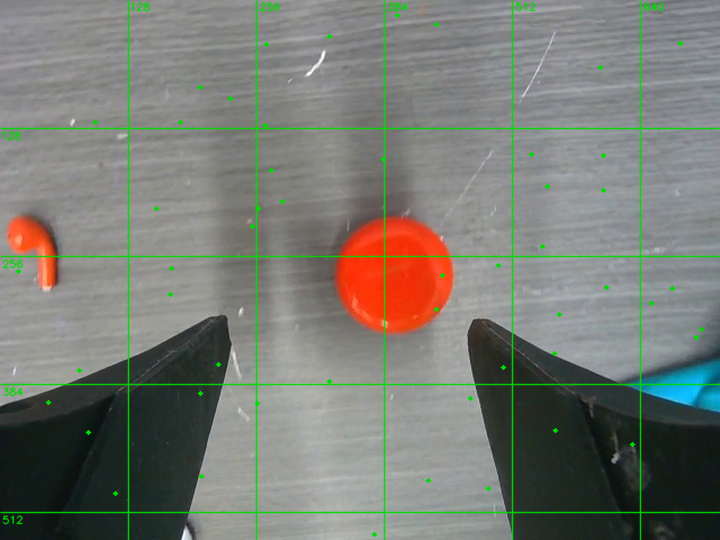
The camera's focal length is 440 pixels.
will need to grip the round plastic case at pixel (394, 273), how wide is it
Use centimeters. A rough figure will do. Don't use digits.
Five centimetres.

